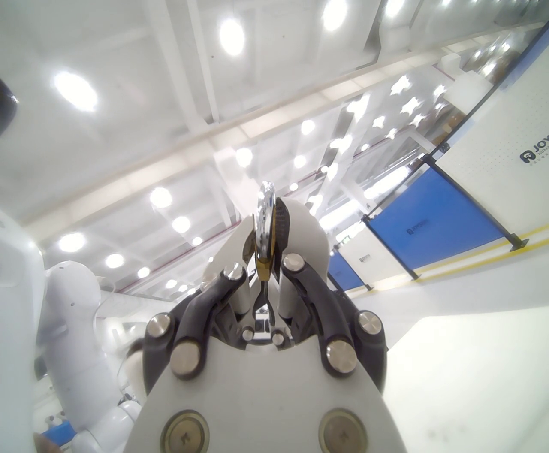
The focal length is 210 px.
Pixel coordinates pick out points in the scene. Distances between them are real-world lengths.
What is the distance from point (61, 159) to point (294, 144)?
330.7cm

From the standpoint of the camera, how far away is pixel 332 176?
16.444 feet

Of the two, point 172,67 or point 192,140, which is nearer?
point 172,67

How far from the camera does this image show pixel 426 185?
2314 millimetres

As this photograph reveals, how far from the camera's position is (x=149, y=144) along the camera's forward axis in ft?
8.40

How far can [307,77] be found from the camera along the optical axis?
3042mm

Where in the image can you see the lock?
(262, 253)

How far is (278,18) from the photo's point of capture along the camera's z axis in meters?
2.19

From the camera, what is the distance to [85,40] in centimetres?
153.4

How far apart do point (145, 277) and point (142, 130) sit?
3.53 meters

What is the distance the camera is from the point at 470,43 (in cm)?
370.1

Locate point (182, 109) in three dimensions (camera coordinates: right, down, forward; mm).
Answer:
(-1020, -1315, 2413)

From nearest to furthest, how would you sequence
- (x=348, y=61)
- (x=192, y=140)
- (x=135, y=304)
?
(x=192, y=140) → (x=348, y=61) → (x=135, y=304)

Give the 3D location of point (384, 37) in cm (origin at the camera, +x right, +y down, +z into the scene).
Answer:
(184.6, -290.7, 305.7)

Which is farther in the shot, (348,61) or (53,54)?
(348,61)

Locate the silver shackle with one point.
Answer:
(266, 201)

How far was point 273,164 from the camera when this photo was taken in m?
3.97

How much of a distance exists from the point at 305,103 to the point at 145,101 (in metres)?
2.09

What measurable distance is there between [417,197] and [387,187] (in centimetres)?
275.2
